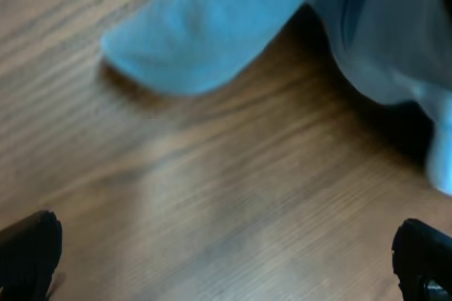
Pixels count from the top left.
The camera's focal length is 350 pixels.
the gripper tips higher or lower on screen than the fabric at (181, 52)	lower
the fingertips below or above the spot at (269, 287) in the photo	above
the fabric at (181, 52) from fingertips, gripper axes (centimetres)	left: 2; up: 2; forward: 11
